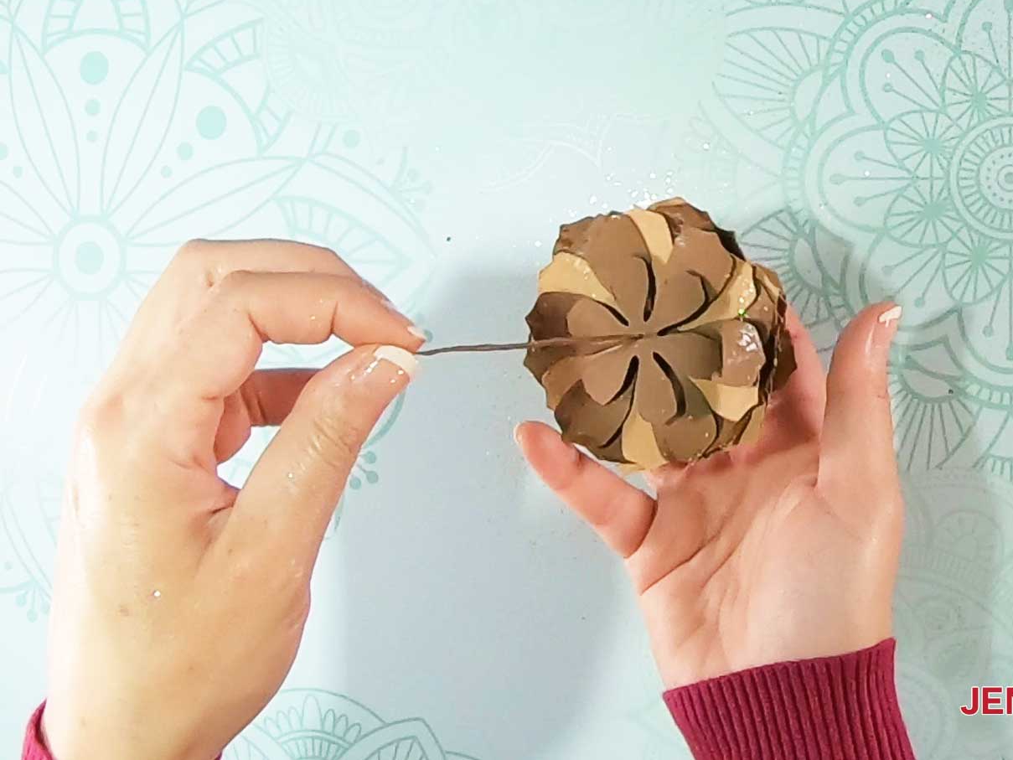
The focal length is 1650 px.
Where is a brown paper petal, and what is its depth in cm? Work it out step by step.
Position in the image: (614, 261)
Opposite edges: (588, 219), (644, 317)
Size in pixels = √((644 - 588)² + (317 - 219)²) = 113 px
True size ≈ 2.9 cm
Distance = focal length × true size / size in pixels = 1650 × 2.9 / 113 = 42.3 cm
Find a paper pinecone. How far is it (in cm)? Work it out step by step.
Position in the image: (658, 336)
Opposite edges: (597, 216), (712, 452)
Size in pixels = √((712 - 597)² + (452 - 216)²) = 263 px
True size ≈ 6.8 cm
Distance = focal length × true size / size in pixels = 1650 × 6.8 / 263 = 42.7 cm
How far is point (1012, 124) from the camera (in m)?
0.48
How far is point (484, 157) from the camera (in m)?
0.50
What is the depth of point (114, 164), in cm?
51.0
